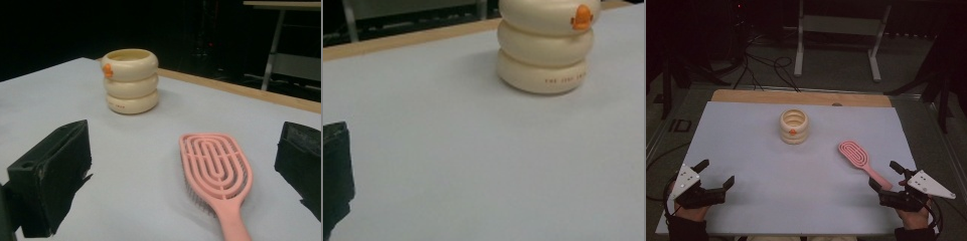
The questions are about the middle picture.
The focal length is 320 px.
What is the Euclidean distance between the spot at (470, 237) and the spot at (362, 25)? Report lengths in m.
approximately 1.71 m
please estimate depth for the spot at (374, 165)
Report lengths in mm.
approximately 252 mm
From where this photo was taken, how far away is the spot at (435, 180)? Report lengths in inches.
approximately 10 in
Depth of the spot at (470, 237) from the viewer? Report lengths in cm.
approximately 20 cm
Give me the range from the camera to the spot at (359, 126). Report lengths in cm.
approximately 29 cm
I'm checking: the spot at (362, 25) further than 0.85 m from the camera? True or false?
true
